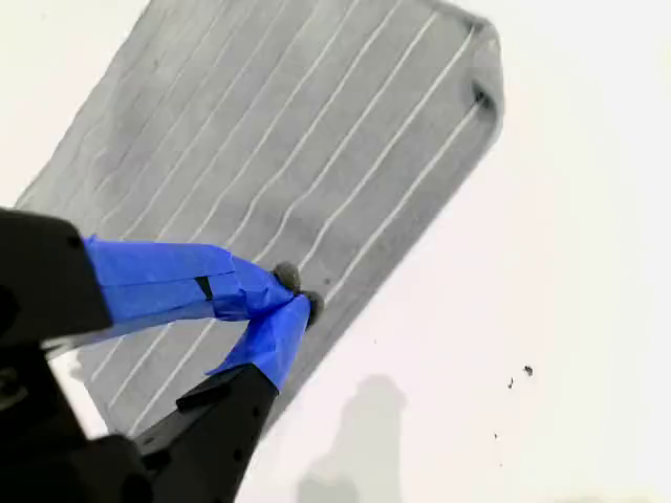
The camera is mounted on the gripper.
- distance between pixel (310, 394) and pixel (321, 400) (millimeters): 6
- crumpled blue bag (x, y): Crumpled blue bag not visible
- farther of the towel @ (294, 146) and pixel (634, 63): towel @ (294, 146)
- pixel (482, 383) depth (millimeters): 191
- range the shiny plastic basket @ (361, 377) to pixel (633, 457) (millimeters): Not found
